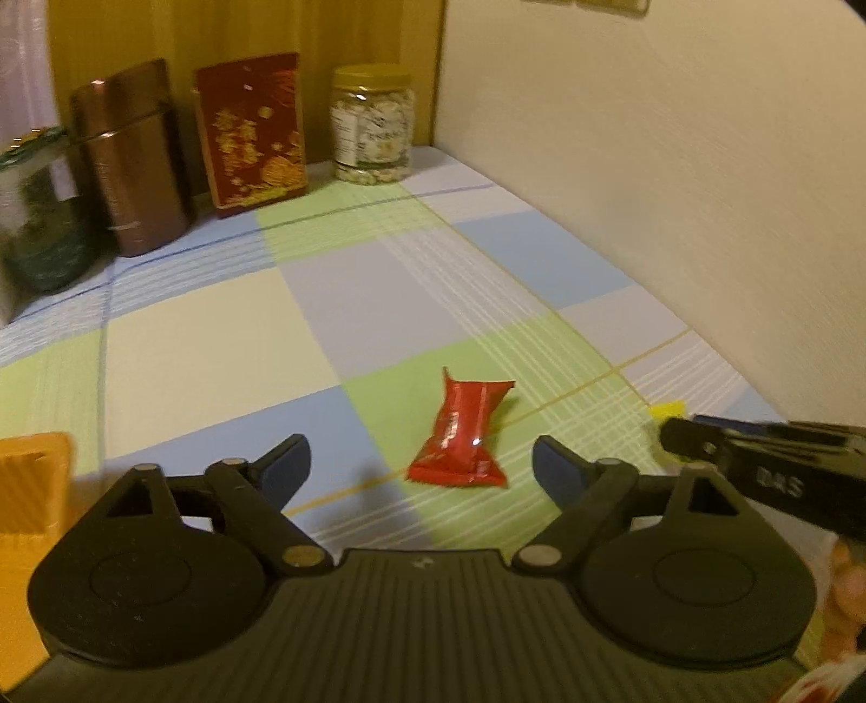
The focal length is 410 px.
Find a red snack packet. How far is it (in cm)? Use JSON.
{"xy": [461, 433], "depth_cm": 19.9}
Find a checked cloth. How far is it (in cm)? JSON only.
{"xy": [228, 325], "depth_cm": 27.8}
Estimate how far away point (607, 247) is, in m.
0.375
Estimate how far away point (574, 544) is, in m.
0.062
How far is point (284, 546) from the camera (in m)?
0.063
